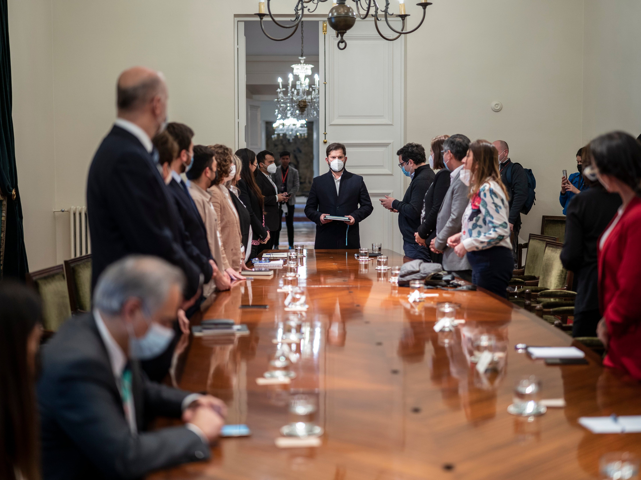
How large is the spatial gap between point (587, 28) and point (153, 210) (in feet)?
22.5

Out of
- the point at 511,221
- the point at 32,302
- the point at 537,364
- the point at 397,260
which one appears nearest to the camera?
the point at 32,302

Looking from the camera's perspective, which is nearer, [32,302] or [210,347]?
[32,302]

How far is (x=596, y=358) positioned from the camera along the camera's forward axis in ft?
6.77

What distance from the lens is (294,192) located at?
10493 mm

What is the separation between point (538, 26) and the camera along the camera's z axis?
7.40 meters

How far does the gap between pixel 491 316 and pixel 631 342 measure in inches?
23.3

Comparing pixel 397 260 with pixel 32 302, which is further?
pixel 397 260

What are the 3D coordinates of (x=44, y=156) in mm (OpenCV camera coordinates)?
(-3035, -917, 6755)

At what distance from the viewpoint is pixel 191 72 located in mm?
7203

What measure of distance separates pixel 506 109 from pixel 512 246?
1651mm

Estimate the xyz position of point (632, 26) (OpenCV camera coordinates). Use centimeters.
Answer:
(318, -218, 637)

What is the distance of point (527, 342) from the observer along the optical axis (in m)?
2.26

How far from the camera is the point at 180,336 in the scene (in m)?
2.29

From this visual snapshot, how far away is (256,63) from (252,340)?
10736 millimetres

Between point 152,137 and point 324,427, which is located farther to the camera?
point 152,137

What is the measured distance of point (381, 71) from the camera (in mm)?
7445

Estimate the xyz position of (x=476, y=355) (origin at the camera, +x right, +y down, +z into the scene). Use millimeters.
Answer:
(505, 375, 2018)

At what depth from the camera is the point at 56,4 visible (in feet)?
22.9

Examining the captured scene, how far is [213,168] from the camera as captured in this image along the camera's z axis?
3.56 meters

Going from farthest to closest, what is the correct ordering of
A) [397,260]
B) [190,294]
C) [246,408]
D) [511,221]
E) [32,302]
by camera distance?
[511,221] → [397,260] → [190,294] → [246,408] → [32,302]

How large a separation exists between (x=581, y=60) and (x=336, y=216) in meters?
3.79

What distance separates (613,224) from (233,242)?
2.33 metres
